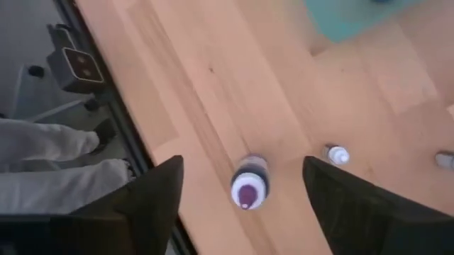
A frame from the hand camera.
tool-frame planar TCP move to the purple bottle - 0.3in right; 2.1in down
